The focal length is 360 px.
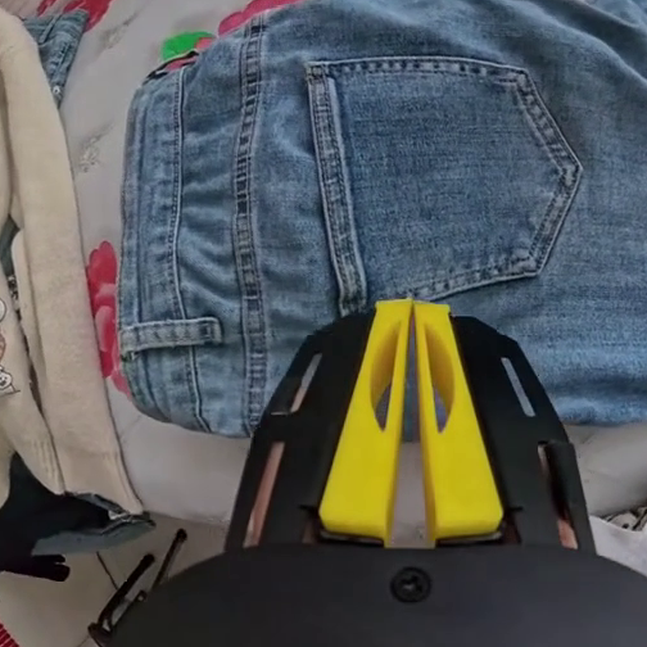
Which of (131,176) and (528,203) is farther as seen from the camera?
(131,176)

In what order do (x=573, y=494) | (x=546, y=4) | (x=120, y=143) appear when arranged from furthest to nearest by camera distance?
(x=120, y=143)
(x=546, y=4)
(x=573, y=494)

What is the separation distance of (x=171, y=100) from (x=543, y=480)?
264 mm

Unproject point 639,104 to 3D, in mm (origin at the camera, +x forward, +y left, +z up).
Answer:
(131, -179, 132)

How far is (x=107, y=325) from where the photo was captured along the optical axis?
0.290m

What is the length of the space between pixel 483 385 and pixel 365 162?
5.31 inches

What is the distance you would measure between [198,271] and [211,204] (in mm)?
37

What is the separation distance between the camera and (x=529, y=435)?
6.9 centimetres

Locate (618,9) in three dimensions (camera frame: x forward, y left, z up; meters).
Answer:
(0.119, -0.171, 0.204)

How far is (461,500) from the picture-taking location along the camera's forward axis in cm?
6.2

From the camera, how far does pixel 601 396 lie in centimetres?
15.3

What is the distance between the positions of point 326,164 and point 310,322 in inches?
3.21

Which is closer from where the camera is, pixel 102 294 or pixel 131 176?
pixel 131 176

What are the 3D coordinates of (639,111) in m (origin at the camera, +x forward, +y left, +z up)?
(0.132, -0.179, 0.128)

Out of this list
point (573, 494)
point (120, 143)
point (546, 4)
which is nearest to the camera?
point (573, 494)

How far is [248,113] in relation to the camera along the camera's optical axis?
0.597ft

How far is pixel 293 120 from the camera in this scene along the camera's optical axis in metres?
0.175

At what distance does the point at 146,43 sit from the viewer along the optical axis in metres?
0.268

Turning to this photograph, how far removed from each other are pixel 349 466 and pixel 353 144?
15.5cm

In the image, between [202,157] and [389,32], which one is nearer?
[389,32]

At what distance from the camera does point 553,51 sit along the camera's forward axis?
14.0cm

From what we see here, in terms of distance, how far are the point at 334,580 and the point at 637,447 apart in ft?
0.786

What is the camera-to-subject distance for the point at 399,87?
158 mm
